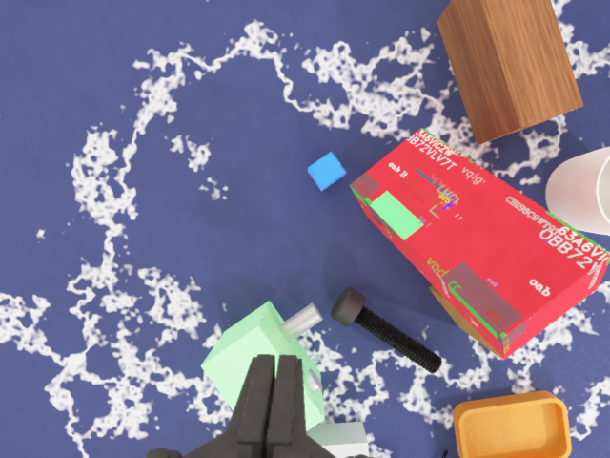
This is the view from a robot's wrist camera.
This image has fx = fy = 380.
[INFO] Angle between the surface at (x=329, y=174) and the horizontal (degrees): 0
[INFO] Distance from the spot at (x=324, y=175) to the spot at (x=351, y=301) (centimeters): 10.1
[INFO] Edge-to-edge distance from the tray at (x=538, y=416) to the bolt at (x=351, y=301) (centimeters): 4.5
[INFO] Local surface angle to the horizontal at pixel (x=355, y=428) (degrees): 90
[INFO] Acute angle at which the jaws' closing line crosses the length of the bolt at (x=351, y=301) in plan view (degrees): 33
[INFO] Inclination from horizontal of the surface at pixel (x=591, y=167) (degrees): 89
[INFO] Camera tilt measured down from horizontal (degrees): 88
